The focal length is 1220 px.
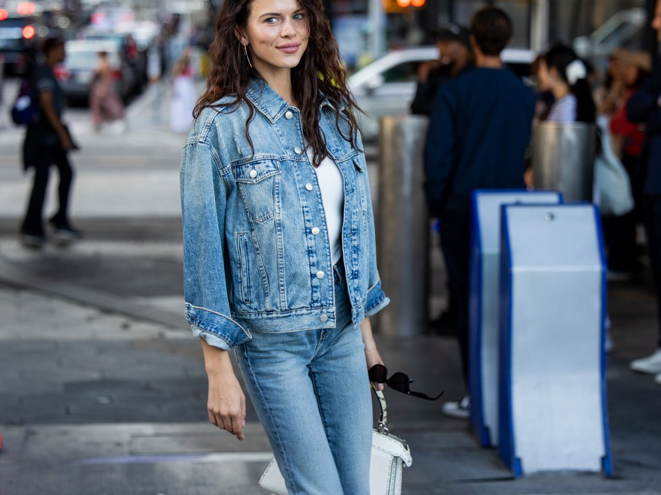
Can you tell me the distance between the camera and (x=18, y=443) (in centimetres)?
518

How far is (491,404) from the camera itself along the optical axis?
5302 millimetres

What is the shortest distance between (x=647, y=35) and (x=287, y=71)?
8549 millimetres

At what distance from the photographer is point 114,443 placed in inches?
208

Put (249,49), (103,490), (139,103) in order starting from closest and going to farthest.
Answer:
(249,49) < (103,490) < (139,103)

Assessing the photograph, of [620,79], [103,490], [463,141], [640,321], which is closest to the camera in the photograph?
[103,490]

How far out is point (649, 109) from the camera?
6.34 meters

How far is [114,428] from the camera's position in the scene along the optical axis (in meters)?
5.50

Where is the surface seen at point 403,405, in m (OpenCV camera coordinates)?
(0.36, 0.78, 5.99)

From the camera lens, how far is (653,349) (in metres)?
7.33

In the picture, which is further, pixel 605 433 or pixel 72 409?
pixel 72 409

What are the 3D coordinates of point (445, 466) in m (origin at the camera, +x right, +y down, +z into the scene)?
(0.48, 0.90, 5.05)

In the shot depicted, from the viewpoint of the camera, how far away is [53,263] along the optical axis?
10071 millimetres

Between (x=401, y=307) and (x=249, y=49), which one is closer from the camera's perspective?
(x=249, y=49)

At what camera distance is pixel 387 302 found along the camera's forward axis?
3183mm

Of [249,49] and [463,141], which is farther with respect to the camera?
[463,141]

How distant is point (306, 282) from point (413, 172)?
15.5 feet

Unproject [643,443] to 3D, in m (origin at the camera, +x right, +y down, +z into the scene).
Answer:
(1.38, 0.86, 5.39)

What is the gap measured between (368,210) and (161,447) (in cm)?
252

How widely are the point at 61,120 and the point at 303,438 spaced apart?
8.39 m

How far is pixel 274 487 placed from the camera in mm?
3252

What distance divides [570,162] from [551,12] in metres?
9.68

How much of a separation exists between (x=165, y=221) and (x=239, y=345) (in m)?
9.80
